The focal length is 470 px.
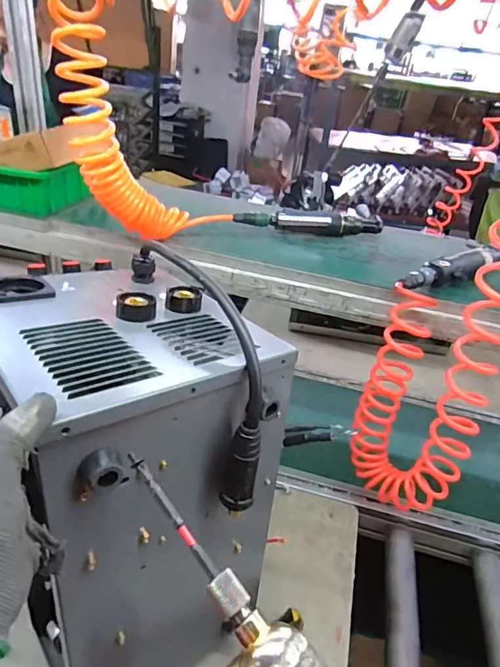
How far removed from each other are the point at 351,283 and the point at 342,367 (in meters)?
0.51

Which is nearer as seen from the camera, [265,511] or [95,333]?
[95,333]

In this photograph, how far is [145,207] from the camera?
656 mm

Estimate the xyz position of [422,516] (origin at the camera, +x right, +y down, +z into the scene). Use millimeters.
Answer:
(301, 320, 827)

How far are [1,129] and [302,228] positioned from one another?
60.3 cm

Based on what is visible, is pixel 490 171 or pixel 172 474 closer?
pixel 172 474

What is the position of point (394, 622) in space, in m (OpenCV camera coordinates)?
(0.211, 0.422, 0.690)

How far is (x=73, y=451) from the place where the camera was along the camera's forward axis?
1.081ft

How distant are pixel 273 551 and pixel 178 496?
0.40 meters

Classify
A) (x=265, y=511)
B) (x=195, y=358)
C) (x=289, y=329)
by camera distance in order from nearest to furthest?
1. (x=195, y=358)
2. (x=265, y=511)
3. (x=289, y=329)

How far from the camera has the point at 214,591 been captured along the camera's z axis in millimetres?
261

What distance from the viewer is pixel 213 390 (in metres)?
0.39

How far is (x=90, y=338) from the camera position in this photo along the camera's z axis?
412 mm

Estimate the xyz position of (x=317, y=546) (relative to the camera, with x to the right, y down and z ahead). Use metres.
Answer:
(0.108, 0.340, 0.753)

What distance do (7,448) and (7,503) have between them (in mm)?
31

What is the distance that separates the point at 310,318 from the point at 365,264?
1.809ft

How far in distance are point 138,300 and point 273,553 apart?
1.615 feet

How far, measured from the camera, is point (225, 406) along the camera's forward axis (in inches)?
16.15

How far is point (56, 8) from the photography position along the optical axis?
51.2 centimetres

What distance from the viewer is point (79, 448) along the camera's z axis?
0.33 meters

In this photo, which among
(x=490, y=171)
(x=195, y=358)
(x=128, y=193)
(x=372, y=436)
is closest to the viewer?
(x=195, y=358)

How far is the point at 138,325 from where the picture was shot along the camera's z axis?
17.57 inches

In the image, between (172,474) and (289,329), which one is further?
(289,329)
